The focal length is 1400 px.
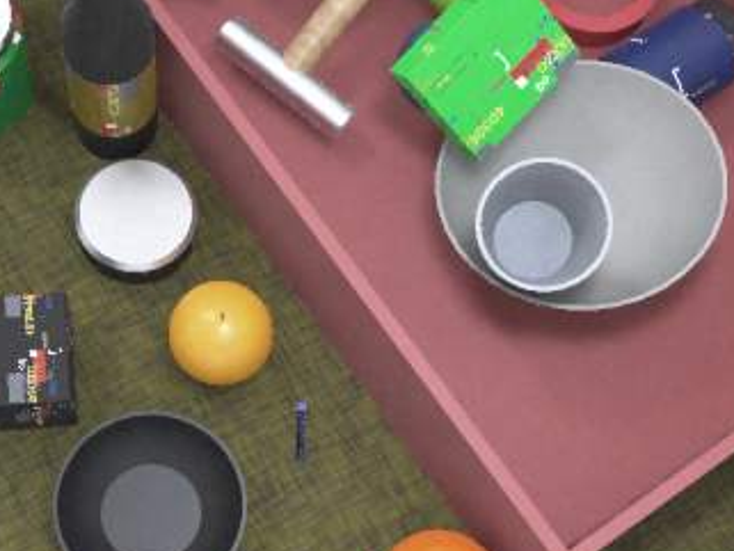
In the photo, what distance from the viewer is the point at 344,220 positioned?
39.63 inches

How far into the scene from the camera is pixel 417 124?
3.412ft

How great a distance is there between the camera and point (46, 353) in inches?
34.69

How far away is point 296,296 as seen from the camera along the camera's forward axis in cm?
98.5

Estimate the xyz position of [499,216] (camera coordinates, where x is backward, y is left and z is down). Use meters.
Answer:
(-0.955, -0.088, -0.039)

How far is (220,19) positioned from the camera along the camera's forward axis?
3.443 feet

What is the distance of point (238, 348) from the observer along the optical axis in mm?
905

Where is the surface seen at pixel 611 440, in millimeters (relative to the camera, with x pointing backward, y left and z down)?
(-976, -167, 114)

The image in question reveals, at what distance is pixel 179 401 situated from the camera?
94.8 centimetres

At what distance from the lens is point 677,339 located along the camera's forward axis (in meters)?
1.01

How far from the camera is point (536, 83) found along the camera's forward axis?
93.7 cm
